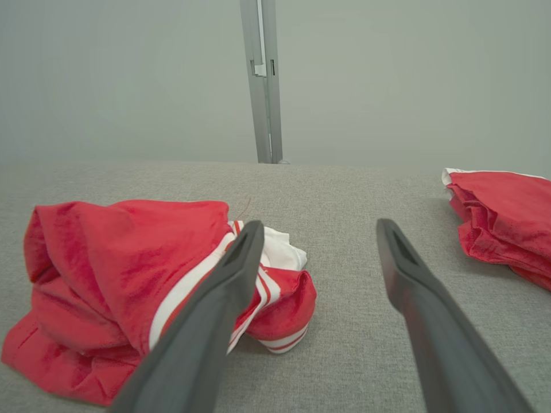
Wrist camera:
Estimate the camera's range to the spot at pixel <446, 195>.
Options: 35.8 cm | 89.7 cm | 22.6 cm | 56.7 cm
35.8 cm
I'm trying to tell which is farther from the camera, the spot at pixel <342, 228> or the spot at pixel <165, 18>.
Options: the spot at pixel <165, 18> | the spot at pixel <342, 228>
the spot at pixel <165, 18>
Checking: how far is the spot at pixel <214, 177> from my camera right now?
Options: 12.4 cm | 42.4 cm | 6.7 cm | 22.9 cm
42.4 cm
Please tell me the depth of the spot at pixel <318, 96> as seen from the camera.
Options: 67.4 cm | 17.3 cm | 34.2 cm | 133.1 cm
67.4 cm
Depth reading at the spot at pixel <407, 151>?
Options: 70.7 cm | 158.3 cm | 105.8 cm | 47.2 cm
70.7 cm
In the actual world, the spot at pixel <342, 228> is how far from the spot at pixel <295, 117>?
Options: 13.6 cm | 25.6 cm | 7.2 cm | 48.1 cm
48.1 cm
